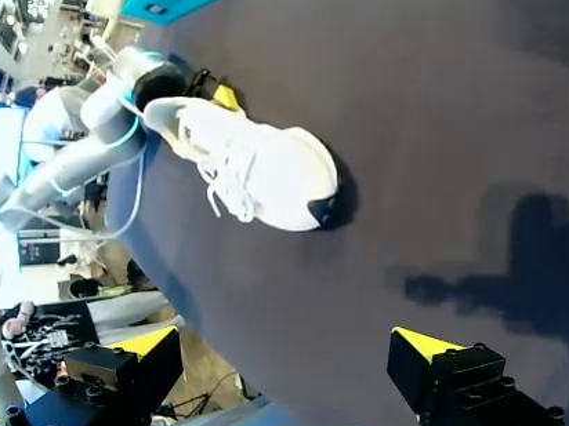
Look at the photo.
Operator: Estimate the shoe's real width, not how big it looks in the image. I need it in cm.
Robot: 9.5 cm wide.
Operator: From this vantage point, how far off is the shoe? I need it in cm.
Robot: Approximately 26.6 cm.
